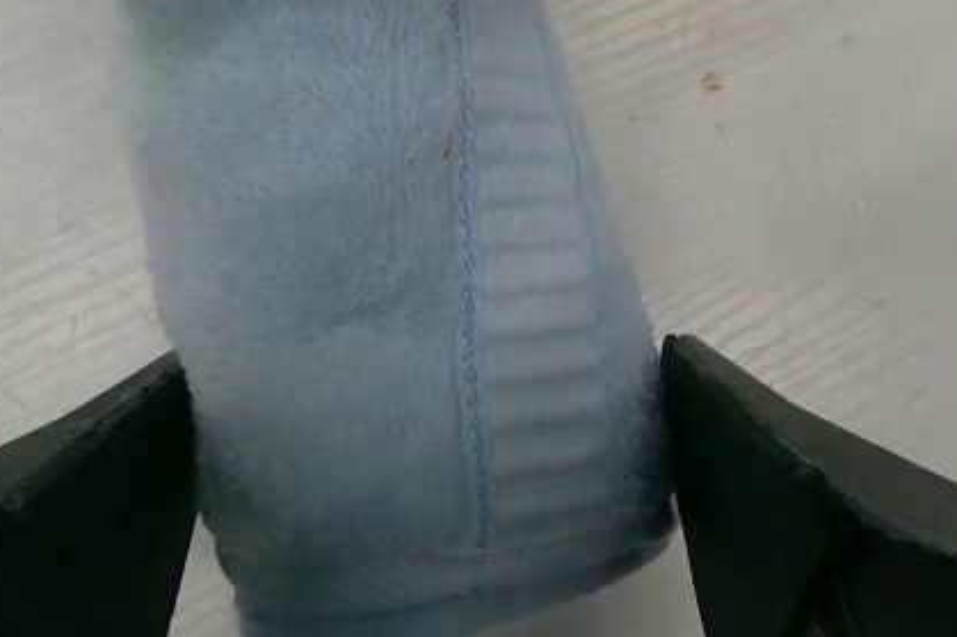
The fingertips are 3.1 centimeters off the tabletop.
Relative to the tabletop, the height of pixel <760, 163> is 0.0 centimeters.
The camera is 18.1 centimeters above the tabletop.
